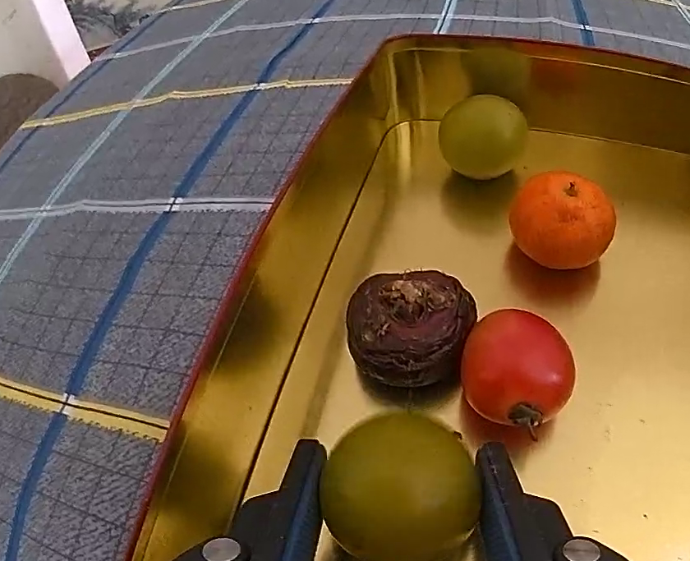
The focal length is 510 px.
For this photo, is the surface at <395, 347> or the surface at <199, 220> closer to the camera? Answer in a sentence.
In the depth comparison of the surface at <395, 347> and the surface at <199, 220>, the closer one is the surface at <395, 347>.
How far does the surface at <334, 123> sit from the surface at <255, 116> in inches? Answer in a sentence.
The real-world distance between the surface at <255, 116> and the surface at <334, 123> is approximately 4.9 in.
Which is further into the scene, the surface at <334, 123> or the surface at <494, 460>? Answer in a sentence.
When the surface at <334, 123> and the surface at <494, 460> are compared by camera distance, the farther is the surface at <334, 123>.
Answer this for the image: the surface at <457, 474> closer to the camera than the surface at <92, 39>?
yes
Could you estimate how far the surface at <255, 116> is from the camera in inches? Answer in a sentence.
From where the picture was taken, the surface at <255, 116> is about 11.0 in away.
Checking: how far is the surface at <199, 220> from the surface at <457, 474> in inches? Answer in a sentence.
The distance of the surface at <199, 220> from the surface at <457, 474> is about 6.8 in.
